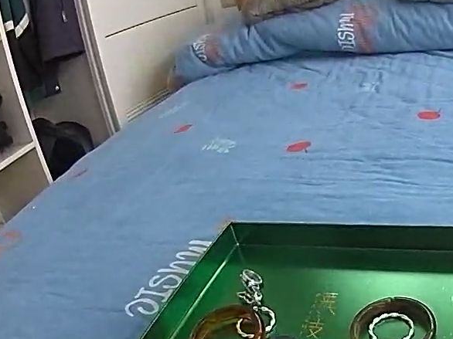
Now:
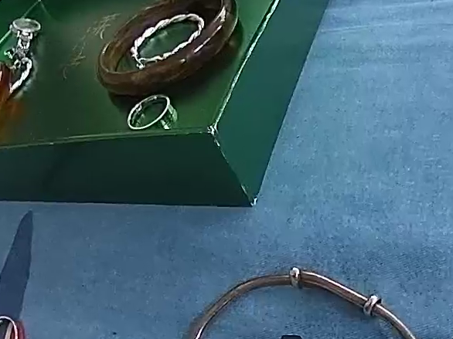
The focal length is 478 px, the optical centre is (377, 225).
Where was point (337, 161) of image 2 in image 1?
out of view
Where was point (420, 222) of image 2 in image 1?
out of view
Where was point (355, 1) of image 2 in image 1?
out of view
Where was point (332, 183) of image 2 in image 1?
out of view
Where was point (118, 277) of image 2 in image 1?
out of view
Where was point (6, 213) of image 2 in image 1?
out of view
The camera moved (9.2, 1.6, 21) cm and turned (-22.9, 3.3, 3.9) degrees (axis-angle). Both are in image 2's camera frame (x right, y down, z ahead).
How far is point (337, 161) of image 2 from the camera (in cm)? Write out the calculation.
Match in image 1: out of view, so can't triangulate
Depth by eye ~ 15.0 cm
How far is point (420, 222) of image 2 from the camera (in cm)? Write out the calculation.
Match in image 1: out of view, so can't triangulate
Depth by eye ~ 13.4 cm
